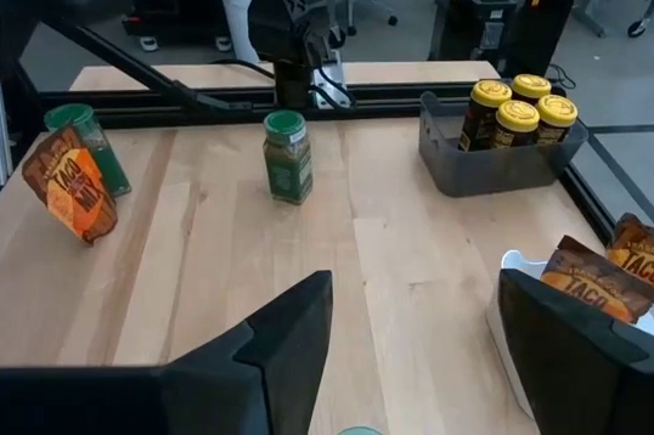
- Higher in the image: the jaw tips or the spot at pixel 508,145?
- the spot at pixel 508,145
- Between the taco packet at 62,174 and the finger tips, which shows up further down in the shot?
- the finger tips
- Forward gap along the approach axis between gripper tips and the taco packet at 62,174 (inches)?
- 11 in
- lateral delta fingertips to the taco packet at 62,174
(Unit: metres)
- left 0.32 m
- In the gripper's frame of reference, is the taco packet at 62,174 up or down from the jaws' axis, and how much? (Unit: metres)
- down 0.04 m
